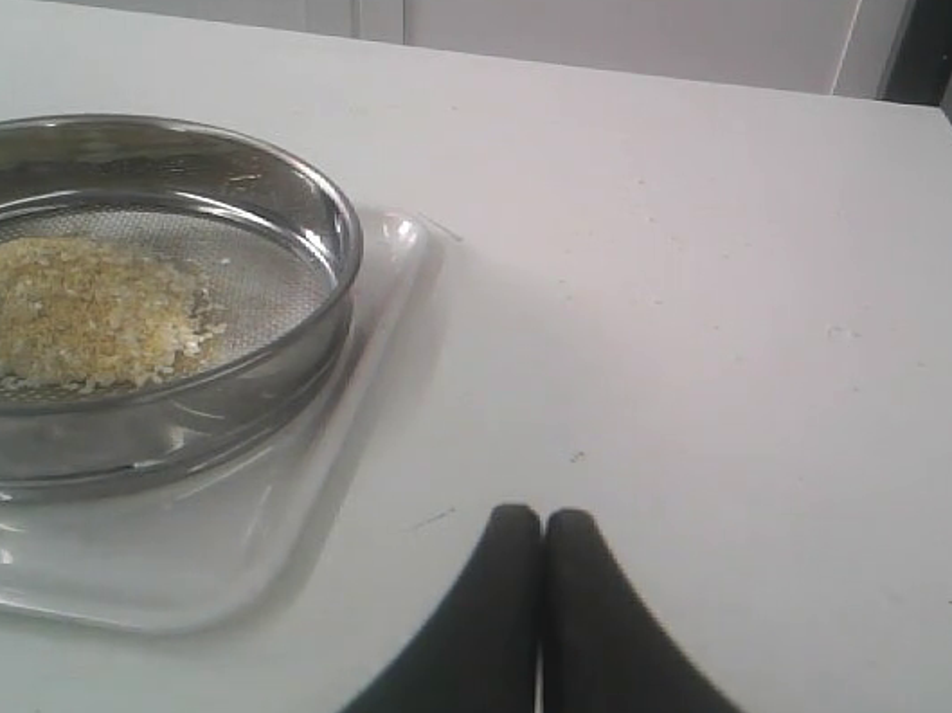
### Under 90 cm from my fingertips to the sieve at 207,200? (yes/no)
Yes.

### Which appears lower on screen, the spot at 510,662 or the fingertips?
The spot at 510,662.

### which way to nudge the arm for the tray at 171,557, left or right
Left.

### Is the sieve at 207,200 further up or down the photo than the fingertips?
Up.

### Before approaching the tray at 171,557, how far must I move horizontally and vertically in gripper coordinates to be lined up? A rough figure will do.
Left by 0.12 m, down by 0.10 m.

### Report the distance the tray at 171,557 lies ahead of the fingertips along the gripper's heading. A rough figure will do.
0.15 m.

